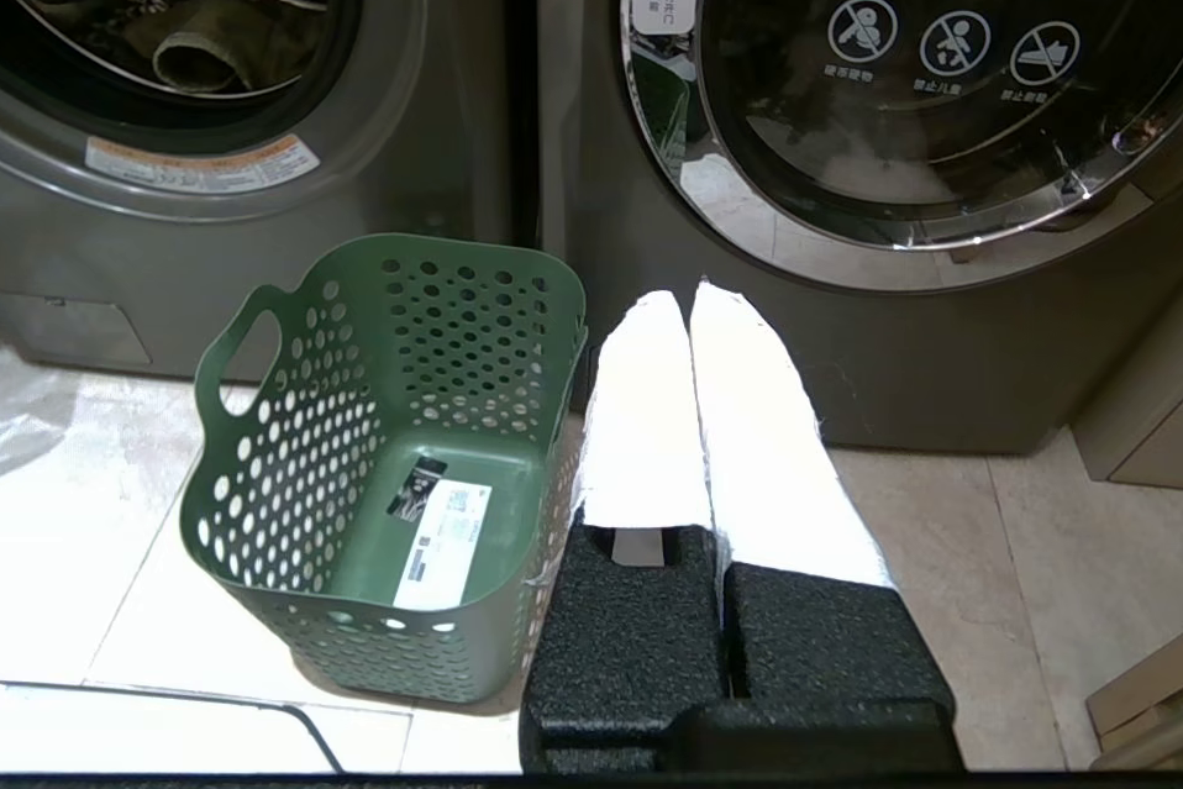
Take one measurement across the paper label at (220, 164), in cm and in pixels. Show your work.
Actual size: about 24.5 cm
Opposite edges: (87, 166), (319, 163)
Size in pixels = sqrt((319 - 87)^2 + (166 - 163)^2) = 232 px
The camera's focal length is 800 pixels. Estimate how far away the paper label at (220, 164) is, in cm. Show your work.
Distance from the camera = focal length * actual size / size in pixels = 800 * 24.5 / 232 = 84.5 cm
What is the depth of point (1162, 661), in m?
0.761
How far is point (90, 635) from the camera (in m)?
0.811
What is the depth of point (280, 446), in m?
0.737
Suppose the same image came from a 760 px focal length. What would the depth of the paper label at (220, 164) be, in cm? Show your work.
Distance from the camera = focal length * actual size / size in pixels = 760 * 24.5 / 232 = 80.3 cm
